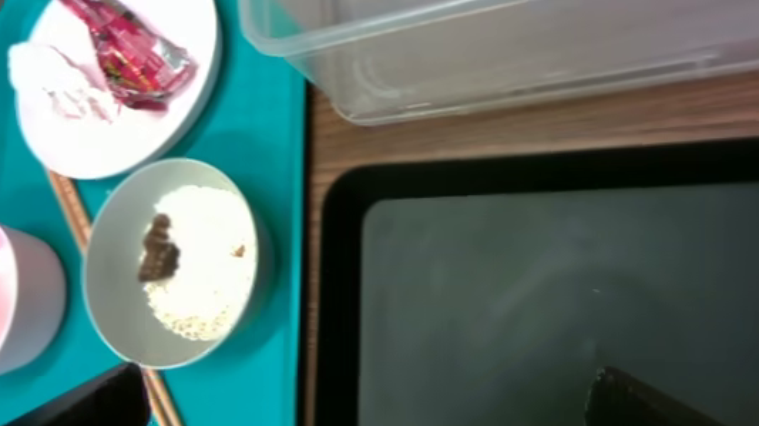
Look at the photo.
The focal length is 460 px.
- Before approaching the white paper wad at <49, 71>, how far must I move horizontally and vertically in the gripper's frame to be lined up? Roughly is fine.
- 23 cm to the left / 3 cm up
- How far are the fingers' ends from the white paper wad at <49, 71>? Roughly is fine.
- 36 cm
